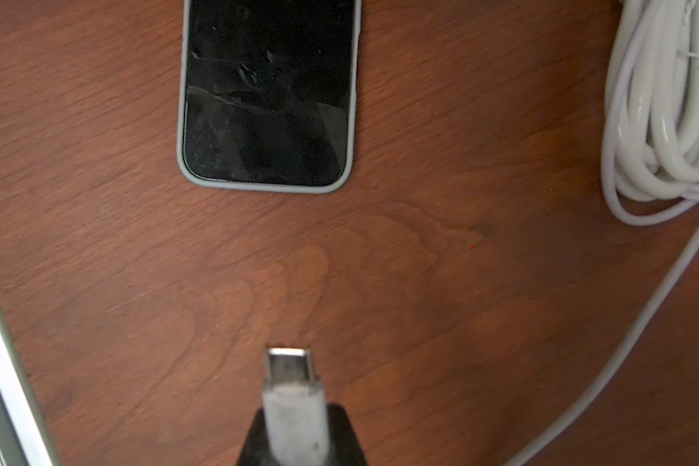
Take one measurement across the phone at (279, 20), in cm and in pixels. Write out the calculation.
True span ≈ 7.6 cm
Endpoints: (184, 16), (359, 25)
Apparent span = √((359 − 184)² + (25 − 16)²) = 175 px
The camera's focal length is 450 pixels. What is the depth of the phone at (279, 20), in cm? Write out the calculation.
Distance = focal length × true span ÷ apparent span = 450 × 7.6 ÷ 175 = 19.5 cm
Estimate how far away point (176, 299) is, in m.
0.191
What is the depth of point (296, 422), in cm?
7.7
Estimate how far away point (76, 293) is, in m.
0.188
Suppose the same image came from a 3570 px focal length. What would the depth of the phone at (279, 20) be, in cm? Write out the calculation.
Distance = focal length × true span ÷ apparent span = 3570 × 7.6 ÷ 175 = 155.0 cm
